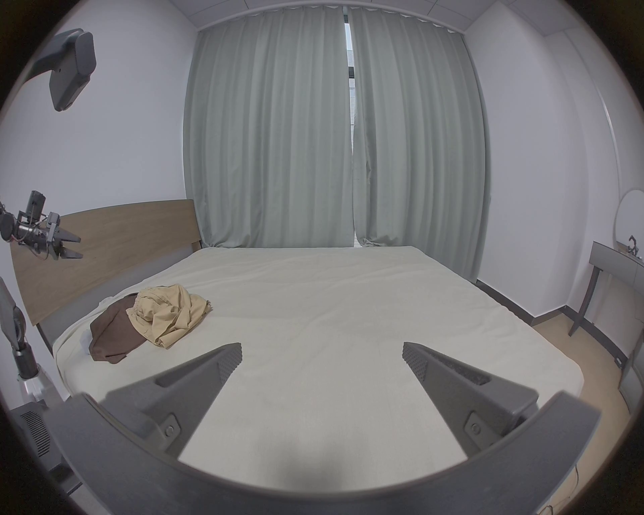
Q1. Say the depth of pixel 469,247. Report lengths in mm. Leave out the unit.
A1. 1372

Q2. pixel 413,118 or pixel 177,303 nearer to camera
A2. pixel 177,303

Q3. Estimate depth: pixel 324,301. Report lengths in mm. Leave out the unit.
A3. 657

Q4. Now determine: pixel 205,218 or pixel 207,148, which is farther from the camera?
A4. pixel 205,218

